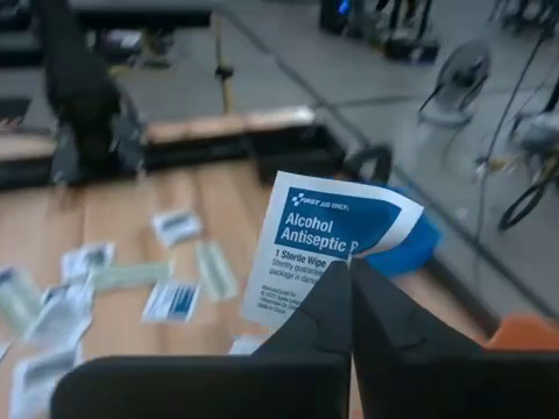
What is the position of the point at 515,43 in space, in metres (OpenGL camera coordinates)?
(2.982, 2.103, -4.500)

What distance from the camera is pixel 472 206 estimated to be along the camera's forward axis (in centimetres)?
198.6

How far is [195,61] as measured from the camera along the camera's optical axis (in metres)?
3.63

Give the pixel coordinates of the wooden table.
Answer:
(118,204)

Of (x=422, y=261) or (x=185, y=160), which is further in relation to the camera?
(x=185, y=160)

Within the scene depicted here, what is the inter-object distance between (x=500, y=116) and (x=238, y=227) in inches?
125.51

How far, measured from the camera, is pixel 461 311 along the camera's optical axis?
404 millimetres

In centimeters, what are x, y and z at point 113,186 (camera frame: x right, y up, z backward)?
(-24.2, 3.3, -57.5)

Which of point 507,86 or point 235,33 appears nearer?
point 507,86

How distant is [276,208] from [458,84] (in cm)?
308.1

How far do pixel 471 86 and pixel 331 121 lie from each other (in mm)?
1108

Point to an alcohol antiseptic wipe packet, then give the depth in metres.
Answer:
(331, 247), 0.118 metres

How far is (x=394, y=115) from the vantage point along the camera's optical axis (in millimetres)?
2943

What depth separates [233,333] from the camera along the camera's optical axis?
0.38 meters

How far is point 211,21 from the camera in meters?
1.03

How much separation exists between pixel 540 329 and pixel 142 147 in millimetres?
571

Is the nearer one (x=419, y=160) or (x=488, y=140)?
(x=419, y=160)

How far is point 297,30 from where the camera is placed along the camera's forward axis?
4892 mm

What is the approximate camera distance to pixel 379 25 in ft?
14.46
